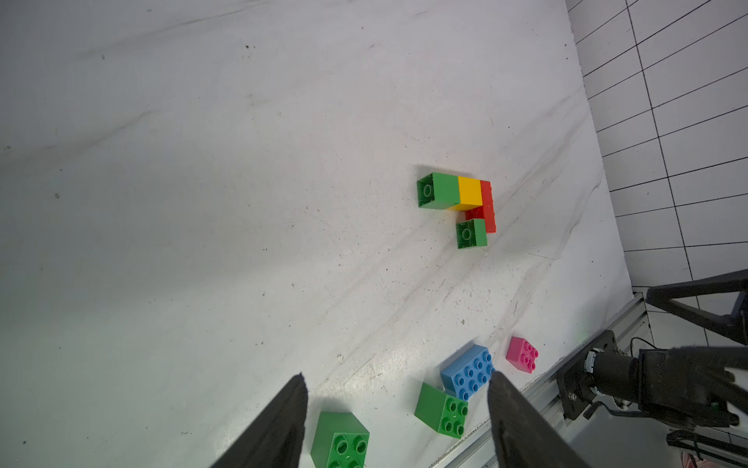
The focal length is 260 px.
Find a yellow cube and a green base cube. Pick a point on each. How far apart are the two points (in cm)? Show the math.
Yellow cube: pixel (471, 199), depth ~ 32.0 cm
Green base cube: pixel (471, 229), depth ~ 32.5 cm
Gap across the image ~ 3.5 cm
Depth gap = 32.5 - 32.0 = 0.5 cm
Straight-line distance = sqrt(gap across the image**2 + depth gap**2) = sqrt(3.5**2 + 0.5**2) = 3.5 cm
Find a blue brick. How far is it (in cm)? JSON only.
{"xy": [466, 374], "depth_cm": 29.4}
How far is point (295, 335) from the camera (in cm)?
23.0
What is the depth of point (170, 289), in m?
0.19
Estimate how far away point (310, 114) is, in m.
0.26
